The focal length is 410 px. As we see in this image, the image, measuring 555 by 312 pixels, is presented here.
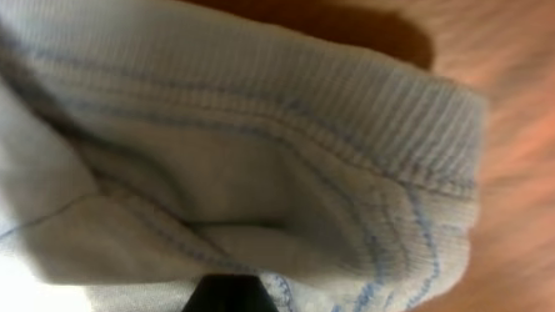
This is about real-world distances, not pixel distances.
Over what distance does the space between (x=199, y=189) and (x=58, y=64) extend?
37 mm

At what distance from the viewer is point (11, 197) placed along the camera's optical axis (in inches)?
3.36

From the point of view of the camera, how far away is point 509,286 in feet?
0.350

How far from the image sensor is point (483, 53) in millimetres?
72

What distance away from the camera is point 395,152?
3.02 inches

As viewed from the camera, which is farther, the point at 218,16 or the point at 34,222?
the point at 34,222

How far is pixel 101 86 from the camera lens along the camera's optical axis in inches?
2.89

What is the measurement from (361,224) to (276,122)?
0.087 ft

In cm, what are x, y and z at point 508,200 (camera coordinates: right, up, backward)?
(4.8, -0.9, -9.1)

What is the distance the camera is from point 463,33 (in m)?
0.070

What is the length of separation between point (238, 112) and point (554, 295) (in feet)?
0.302

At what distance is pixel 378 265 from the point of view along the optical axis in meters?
0.086

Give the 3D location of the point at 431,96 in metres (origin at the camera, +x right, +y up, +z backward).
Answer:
(0.026, 0.010, -0.072)

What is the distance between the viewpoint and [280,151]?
0.080 m

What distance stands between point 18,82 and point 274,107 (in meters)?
0.051

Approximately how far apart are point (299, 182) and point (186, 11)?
39 millimetres

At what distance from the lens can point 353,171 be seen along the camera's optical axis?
79mm

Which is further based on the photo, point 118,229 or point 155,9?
point 118,229

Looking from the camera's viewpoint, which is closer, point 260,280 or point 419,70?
point 419,70

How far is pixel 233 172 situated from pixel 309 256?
2.5 centimetres

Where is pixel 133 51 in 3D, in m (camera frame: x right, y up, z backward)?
(-0.026, 0.019, -0.070)
